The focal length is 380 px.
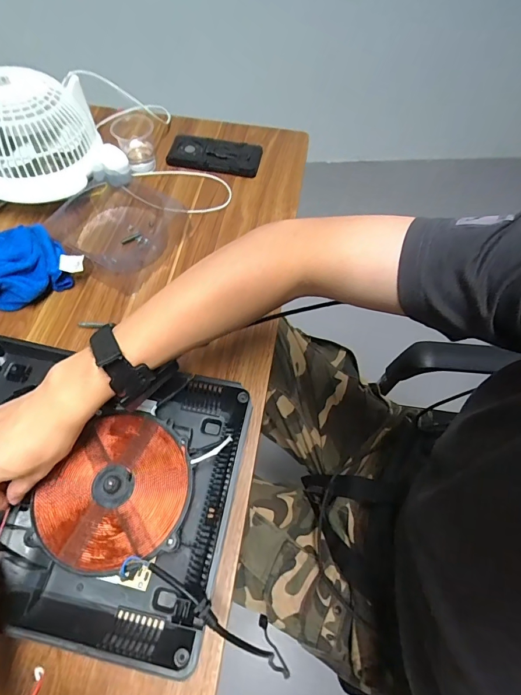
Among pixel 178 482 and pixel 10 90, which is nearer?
pixel 178 482

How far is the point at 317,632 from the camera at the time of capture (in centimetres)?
51.5

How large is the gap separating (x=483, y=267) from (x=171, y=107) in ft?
3.54

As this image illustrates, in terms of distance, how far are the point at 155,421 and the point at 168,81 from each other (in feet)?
3.01

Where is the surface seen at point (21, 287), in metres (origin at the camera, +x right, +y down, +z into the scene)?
(-0.331, -0.083, 0.530)

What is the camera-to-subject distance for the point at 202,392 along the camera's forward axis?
481 millimetres

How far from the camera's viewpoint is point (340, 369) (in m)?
0.64

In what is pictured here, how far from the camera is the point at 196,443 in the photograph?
0.45 m

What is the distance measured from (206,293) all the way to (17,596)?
34.6cm

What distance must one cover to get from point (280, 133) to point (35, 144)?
0.41 meters

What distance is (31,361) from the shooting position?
482mm

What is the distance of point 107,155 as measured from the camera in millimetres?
665

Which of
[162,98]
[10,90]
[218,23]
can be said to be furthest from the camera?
[162,98]

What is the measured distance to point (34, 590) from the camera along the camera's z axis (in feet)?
1.22

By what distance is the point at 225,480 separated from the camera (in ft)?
1.45

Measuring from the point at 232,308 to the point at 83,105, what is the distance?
1.908 feet

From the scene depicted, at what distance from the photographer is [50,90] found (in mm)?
607

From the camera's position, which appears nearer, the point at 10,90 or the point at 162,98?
the point at 10,90

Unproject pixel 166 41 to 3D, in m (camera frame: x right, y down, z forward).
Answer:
(-0.201, -0.652, 0.817)

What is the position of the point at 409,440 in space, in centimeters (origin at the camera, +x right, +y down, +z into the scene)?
(22.8, 14.2, 58.7)

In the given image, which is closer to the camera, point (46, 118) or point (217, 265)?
point (217, 265)

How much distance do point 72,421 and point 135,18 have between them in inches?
36.32

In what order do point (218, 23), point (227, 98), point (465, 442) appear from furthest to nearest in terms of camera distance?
point (227, 98), point (218, 23), point (465, 442)
